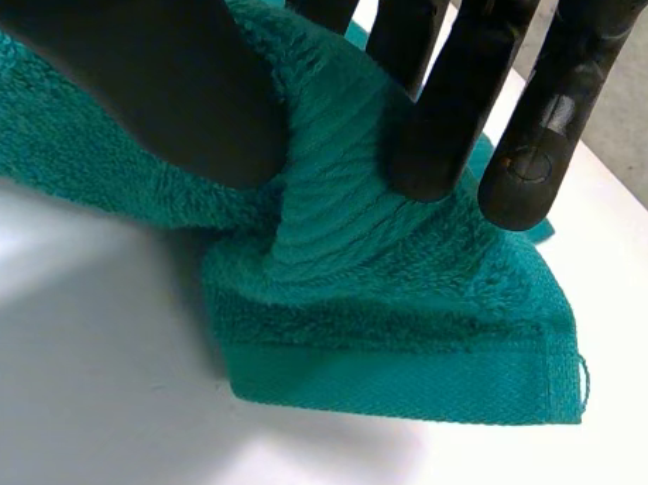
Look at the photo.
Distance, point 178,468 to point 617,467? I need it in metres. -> Roughly 0.233 metres.
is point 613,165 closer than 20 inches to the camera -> no
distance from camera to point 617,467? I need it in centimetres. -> It's roughly 28.2 centimetres from the lens.
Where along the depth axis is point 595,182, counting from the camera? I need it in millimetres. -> Estimated at 570 millimetres.
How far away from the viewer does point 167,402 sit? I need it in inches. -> Somewhere near 6.5 inches.
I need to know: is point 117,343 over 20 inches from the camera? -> no
